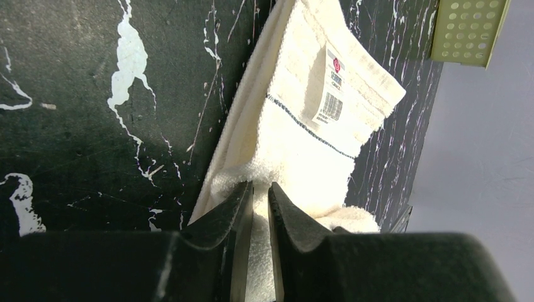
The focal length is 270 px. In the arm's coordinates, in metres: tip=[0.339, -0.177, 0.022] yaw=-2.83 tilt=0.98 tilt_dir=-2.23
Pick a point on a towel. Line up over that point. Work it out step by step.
Towel: pixel (317, 95)
Spot straight below the gripper: (258, 187)
Error right in the image ≈ 0.045 m
Error up in the image ≈ 0.044 m
Image right, in the arm's axes = (cos(yaw), sin(yaw)) = (cos(-2.83), sin(-2.83)) = (-0.952, -0.307)
Image up, in the arm's axes = (-sin(yaw), cos(yaw)) = (0.307, -0.952)
Move = error right × image right + error up × image up = 0.045 × (-0.952, -0.307) + 0.044 × (0.307, -0.952) = (-0.029, -0.056) m
Target = tip + move = (0.339, -0.177) + (-0.029, -0.056) = (0.310, -0.233) m
Length of the move = √((-0.029)² + (-0.056)²) = 0.063 m
Lined up before the move (within 0.02 m)? 0.063 ≥ 0.02, so no
